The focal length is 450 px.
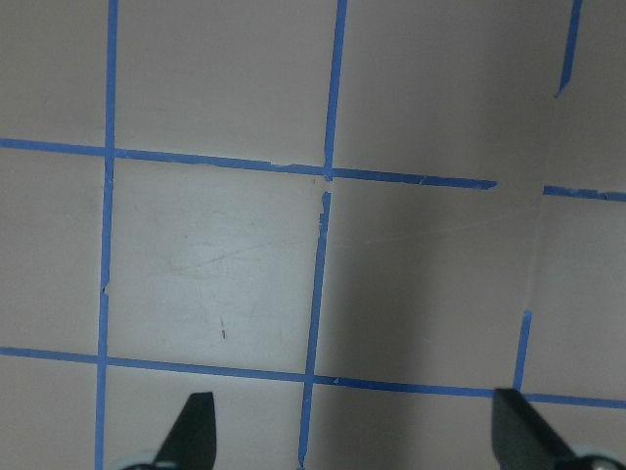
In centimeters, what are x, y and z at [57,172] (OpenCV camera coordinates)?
(-28.4, -7.0, 49.8)

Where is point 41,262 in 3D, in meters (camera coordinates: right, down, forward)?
(-0.309, 0.029, 0.511)

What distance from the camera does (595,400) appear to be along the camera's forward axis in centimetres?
52.8

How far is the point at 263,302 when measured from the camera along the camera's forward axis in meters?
0.515

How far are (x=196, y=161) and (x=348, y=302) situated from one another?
0.230 meters

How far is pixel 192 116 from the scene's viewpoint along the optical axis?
0.488m

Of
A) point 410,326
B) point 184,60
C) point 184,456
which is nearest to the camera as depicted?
point 184,456

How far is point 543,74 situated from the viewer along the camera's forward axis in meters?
0.478

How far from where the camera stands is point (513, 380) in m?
0.525

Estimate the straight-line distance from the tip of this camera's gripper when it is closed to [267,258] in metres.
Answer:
0.356

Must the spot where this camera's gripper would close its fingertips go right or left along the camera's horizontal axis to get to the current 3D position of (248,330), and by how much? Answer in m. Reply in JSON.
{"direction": "left", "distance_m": 0.089}

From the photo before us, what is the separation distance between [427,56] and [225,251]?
30.2 centimetres

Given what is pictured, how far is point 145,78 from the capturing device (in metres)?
0.483

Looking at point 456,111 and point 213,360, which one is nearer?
point 456,111

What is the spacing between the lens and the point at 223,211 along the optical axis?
50.2 centimetres

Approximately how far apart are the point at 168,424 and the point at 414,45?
50.9 centimetres

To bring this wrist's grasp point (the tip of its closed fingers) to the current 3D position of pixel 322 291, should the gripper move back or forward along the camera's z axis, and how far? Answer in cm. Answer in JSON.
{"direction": "forward", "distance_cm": 35.3}

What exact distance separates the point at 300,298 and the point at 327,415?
0.145 metres

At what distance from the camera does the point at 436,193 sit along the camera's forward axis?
0.496 meters

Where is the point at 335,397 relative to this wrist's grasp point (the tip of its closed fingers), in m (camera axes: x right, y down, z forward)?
(0.011, 0.129, 0.369)

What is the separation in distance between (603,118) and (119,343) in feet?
1.938

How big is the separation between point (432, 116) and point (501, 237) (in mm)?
153

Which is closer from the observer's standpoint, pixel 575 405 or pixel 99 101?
pixel 99 101

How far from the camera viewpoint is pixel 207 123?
489 mm

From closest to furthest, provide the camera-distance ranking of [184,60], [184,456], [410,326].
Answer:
[184,456] → [184,60] → [410,326]

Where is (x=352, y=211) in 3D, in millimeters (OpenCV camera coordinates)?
(41, -27, 500)

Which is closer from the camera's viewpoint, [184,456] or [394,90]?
[184,456]
